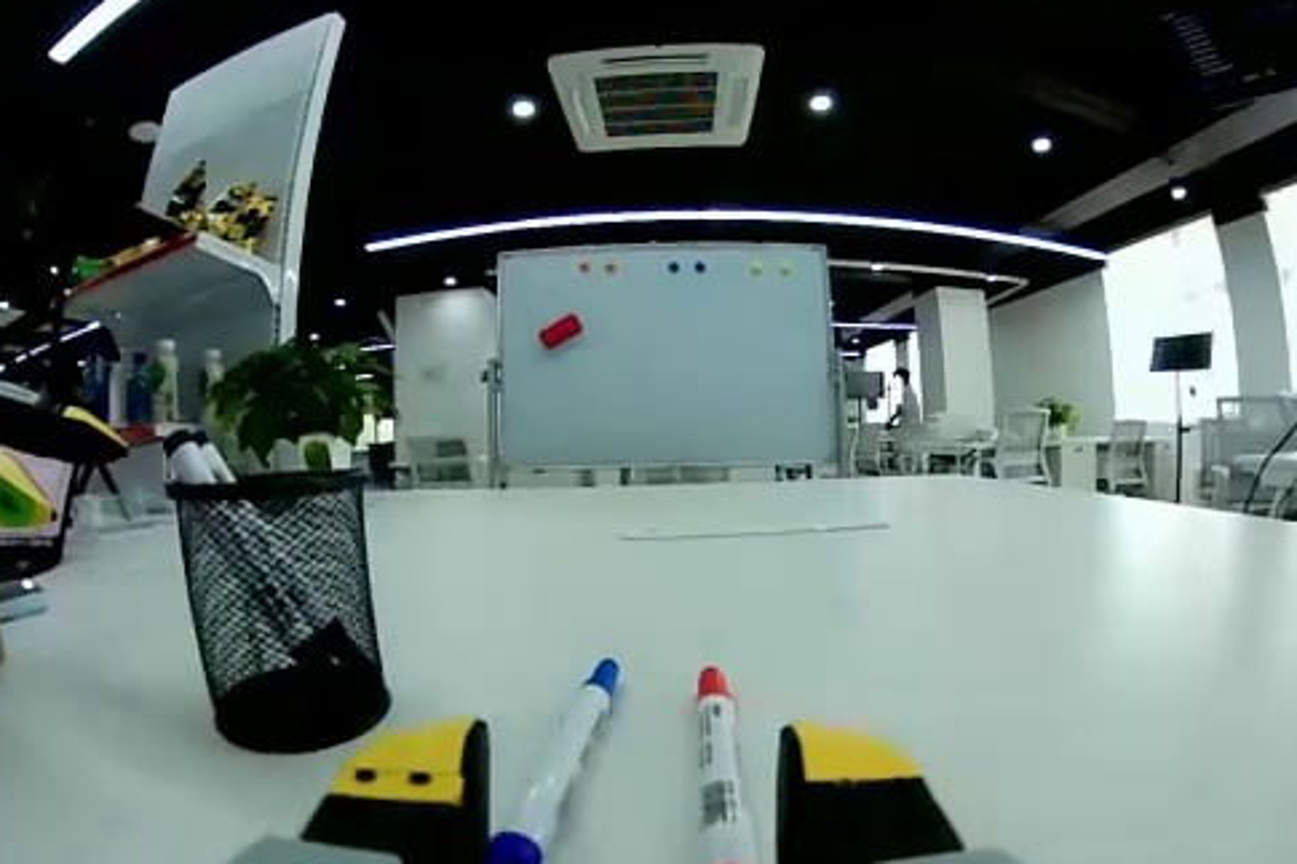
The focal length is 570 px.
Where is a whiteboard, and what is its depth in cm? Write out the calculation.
Position in the image: (667, 357)
Edges: (501, 357), (833, 357)
Apparent size = 833 - 501 = 332 px
True size ≈ 87.0 cm
Depth = focal length · true size / apparent size = 570 · 87.0 / 332 = 149.4 cm
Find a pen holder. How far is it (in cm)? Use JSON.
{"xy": [287, 611], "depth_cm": 15.8}
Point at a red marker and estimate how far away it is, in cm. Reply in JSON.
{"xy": [718, 787], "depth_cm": 12.8}
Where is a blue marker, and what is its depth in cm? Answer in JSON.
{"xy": [554, 769], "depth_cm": 14.3}
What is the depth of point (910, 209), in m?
4.402
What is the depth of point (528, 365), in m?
1.434
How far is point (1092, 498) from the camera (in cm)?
59.5
